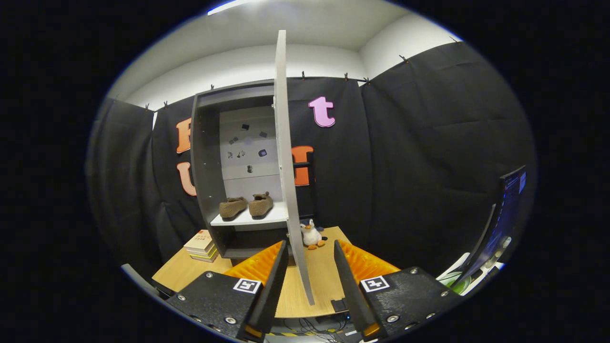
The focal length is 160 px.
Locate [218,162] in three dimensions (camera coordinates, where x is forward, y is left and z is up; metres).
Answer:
(0.716, 0.475, 0.093)

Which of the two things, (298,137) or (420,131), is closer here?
(420,131)

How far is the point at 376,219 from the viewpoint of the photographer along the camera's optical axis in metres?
1.003

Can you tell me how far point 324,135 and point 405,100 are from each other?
1.815 feet

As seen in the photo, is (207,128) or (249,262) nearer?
(249,262)

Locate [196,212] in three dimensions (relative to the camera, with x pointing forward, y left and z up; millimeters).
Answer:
(874, 807, -282)

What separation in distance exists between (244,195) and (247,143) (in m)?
0.322

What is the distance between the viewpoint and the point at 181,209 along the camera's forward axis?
844 millimetres

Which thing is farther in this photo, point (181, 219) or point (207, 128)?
point (181, 219)

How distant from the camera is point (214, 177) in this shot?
2.112ft

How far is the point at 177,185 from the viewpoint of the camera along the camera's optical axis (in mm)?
828

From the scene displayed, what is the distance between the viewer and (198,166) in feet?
1.600

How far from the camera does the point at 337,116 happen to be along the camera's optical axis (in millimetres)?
914

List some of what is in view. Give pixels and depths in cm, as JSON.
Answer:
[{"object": "shoe cabinet", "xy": [204, 166], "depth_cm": 54.3}]

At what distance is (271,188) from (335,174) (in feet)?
1.310

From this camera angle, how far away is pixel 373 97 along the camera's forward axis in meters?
0.856

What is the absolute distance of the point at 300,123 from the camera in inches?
34.89

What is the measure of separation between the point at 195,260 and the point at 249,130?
2.993 ft
